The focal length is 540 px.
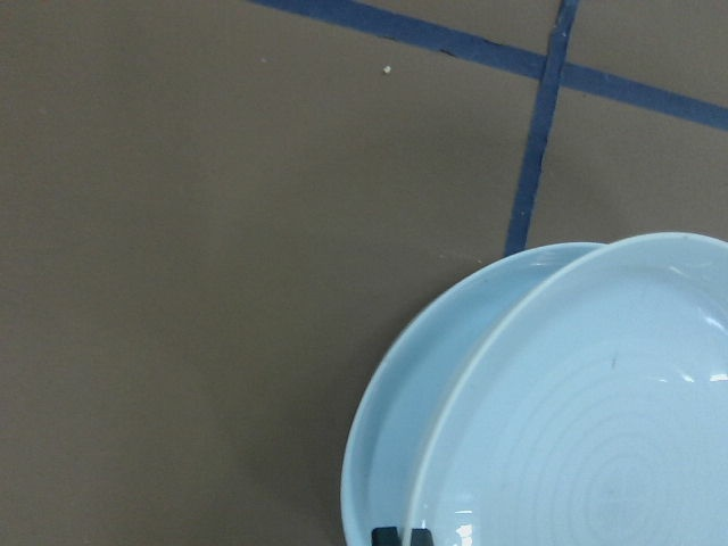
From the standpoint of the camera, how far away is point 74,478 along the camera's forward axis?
203 mm

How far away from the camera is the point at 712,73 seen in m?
0.247

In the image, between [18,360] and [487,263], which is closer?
[18,360]

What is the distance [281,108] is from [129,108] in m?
0.053

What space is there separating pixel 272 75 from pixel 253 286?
0.079 m

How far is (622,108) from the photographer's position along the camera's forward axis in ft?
0.781

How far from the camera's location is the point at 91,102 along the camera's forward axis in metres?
0.184

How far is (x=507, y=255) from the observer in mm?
238

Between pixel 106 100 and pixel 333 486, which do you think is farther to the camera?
pixel 333 486

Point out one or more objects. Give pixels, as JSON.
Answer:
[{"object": "ringed plate", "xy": [603, 422]}]

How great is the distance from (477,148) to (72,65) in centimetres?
15.3

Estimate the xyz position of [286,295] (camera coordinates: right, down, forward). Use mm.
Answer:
(-31, 5, 212)

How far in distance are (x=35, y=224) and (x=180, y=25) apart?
85 millimetres

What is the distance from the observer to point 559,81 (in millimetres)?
229

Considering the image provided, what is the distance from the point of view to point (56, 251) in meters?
0.187

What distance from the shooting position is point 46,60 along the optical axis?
0.178 meters

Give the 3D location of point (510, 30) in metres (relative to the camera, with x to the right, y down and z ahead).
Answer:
(0.060, -0.103, 0.219)
